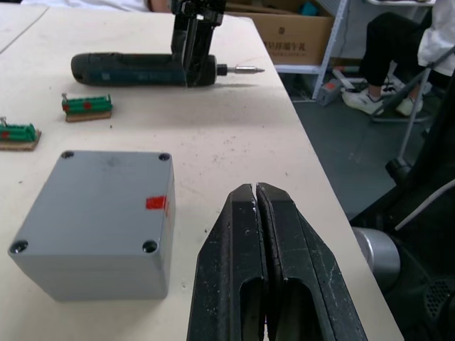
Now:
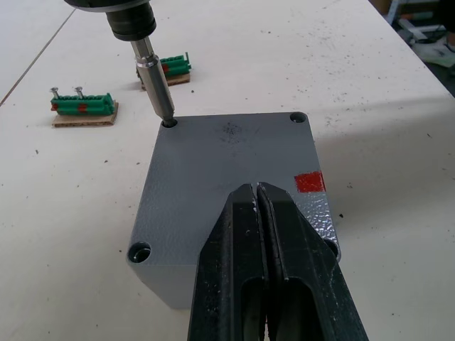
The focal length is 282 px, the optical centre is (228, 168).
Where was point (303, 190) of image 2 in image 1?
[149, 208]
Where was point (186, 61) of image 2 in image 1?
[108, 101]
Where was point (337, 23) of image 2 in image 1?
[243, 79]
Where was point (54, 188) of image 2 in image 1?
out of view
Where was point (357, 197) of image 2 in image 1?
hidden
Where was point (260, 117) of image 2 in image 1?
[135, 156]
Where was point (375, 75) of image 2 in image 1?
[261, 124]
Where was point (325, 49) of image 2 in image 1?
[228, 99]
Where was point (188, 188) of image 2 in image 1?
[67, 204]
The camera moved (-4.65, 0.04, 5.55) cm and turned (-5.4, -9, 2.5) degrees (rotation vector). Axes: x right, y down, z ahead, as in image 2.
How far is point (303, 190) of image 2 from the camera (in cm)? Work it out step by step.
Same point in image 1: (149, 208)
Lens distortion: small
Without the rotation = (149, 208) rotated by (5.4, 9, -2.5) degrees = (197, 183)
Disparity in x = 197 - 303 = -106 px
Pixels from centre = 197 - 228 = -31 px
Depth = (focal length * move right - pixels from centre * move ahead) / disparity = (282 * (-4.65) - (-31) * 5.55) / (-106) = (-1311.3 - (-172.05)) / (-106) = -1139.25 / (-106) = 10.7 cm
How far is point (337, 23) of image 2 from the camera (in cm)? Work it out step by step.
Same point in image 1: (243, 79)
Lens distortion: small
Without the rotation = (243, 79) rotated by (5.4, 9, -2.5) degrees = (285, 45)
Disparity in x = 285 - 337 = -52 px
Pixels from centre = 285 - 228 = 57 px
Depth = (focal length * move right - pixels from centre * move ahead) / disparity = (282 * (-4.65) - 57 * 5.55) / (-52) = (-1311.3 - 316.35) / (-52) = -1627.65 / (-52) = 31.3 cm
